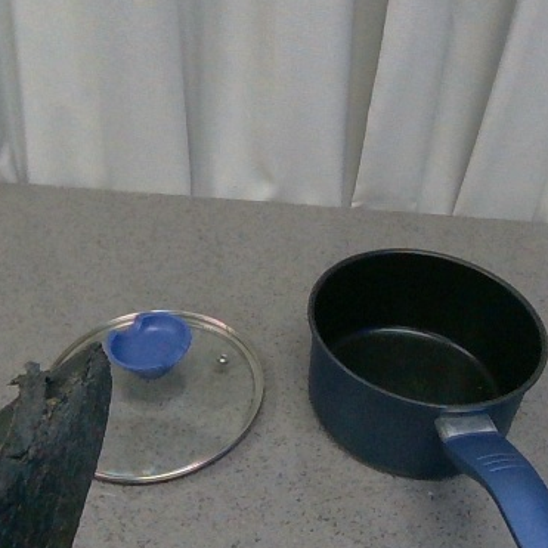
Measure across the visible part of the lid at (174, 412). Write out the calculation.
Physical span ≈ 12.3 cm
Opposite edges: (142, 314), (194, 470)
Span in the image = √((194 − 142)² + (470 − 314)²) = 164 px
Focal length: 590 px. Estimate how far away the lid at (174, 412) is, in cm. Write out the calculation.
Distance from the camera = focal length × physical span / span in the image = 590 × 12.3 / 164 = 44.2 cm
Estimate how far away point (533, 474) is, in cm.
30.2
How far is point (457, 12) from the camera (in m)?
0.60
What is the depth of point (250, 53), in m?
0.63
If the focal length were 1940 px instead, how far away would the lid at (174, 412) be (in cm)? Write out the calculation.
Distance from the camera = focal length × physical span / span in the image = 1940 × 12.3 / 164 = 145.5 cm
